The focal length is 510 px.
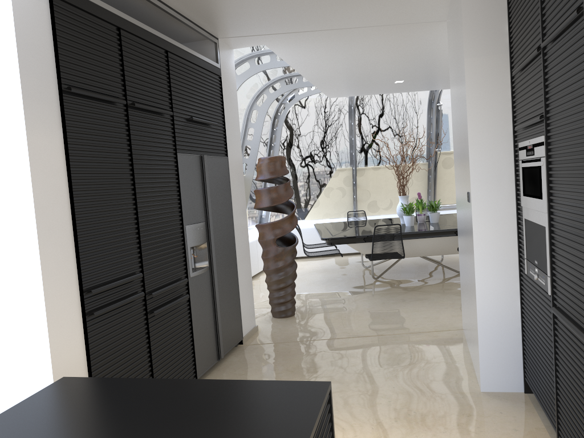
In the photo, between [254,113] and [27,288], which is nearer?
[27,288]

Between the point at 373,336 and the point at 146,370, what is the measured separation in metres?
2.37

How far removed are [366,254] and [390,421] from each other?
3.90 meters

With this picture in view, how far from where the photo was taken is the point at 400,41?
17.4 ft

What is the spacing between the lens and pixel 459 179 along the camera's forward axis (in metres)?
4.27

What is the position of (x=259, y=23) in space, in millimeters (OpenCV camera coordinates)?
(-281, -1682, 4341)

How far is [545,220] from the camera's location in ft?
8.44

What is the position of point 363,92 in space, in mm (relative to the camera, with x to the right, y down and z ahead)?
(1169, -2063, 8260)

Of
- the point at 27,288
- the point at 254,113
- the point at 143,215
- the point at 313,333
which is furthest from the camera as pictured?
the point at 254,113

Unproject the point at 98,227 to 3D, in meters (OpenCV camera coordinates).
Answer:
(-1.08, 0.05, 2.82)

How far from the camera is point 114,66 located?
306 centimetres

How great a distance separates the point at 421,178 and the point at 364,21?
6.13 m

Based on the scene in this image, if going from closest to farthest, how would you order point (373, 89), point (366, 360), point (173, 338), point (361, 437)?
point (361, 437)
point (173, 338)
point (366, 360)
point (373, 89)

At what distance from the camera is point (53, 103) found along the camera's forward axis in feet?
8.36

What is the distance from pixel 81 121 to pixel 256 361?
2.54m

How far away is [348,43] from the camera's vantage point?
5.19 metres

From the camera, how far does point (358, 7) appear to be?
13.6 ft

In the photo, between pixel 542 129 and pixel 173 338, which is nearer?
pixel 542 129

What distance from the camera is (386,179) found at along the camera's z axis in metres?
10.2

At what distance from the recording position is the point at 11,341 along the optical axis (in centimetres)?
248

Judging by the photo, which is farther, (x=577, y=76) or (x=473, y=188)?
(x=473, y=188)

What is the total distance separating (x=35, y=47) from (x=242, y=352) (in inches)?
123

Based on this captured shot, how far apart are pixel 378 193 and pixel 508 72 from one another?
7103 millimetres
